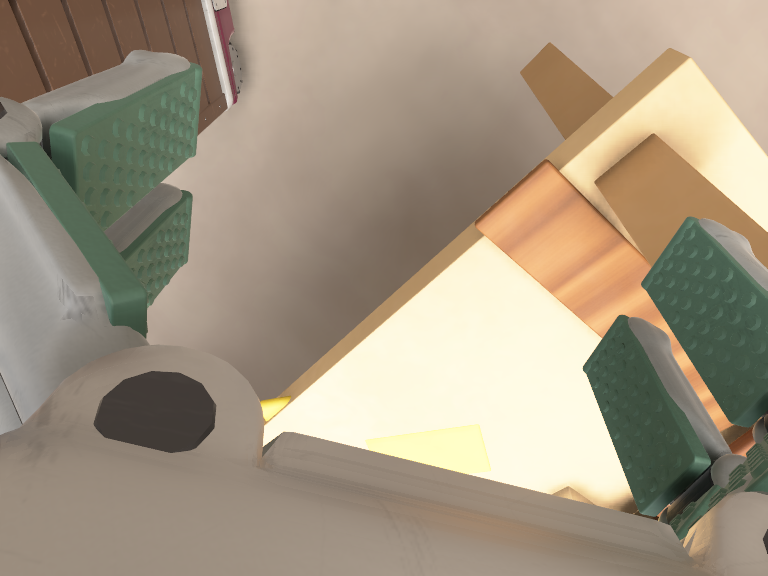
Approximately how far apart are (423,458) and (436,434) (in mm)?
47

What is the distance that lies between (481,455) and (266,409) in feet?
0.857

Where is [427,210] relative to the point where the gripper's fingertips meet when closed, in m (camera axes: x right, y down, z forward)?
(0.096, -0.175, 1.129)

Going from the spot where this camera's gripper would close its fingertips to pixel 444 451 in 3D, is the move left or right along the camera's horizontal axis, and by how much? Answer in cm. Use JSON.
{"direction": "right", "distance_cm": 6.3}

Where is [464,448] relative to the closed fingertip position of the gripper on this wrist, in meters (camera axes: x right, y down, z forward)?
(0.086, 0.203, 0.489)

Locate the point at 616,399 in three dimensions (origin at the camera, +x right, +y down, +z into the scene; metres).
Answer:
(0.057, 0.028, 0.128)

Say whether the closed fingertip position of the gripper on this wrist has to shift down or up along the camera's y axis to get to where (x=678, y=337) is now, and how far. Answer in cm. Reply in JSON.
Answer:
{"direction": "down", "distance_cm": 2.3}

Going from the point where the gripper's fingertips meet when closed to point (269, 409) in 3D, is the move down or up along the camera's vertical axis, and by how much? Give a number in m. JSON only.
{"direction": "down", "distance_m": 0.154}

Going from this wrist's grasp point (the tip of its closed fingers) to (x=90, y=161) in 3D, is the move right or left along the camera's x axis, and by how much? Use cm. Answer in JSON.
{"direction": "left", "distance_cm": 5.3}

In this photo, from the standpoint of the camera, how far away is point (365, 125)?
115.1cm

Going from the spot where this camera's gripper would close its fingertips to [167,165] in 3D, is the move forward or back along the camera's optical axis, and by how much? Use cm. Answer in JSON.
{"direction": "back", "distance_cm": 2.4}

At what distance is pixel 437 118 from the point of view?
113.2 centimetres

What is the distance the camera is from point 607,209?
0.436m

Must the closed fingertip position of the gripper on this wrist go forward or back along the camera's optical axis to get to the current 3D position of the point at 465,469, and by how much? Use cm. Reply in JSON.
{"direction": "forward", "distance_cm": 51.1}

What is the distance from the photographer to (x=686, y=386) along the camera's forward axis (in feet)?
0.386

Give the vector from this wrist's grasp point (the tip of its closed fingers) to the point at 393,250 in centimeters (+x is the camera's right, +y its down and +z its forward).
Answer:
(1.5, -8.4, 119.8)

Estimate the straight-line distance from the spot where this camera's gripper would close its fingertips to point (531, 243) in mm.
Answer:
347

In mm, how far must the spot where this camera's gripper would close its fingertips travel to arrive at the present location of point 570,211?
342

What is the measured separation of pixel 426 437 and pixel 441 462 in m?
0.049

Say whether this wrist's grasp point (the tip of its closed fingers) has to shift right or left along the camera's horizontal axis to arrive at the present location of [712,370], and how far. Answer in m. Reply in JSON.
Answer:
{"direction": "right", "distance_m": 0.054}
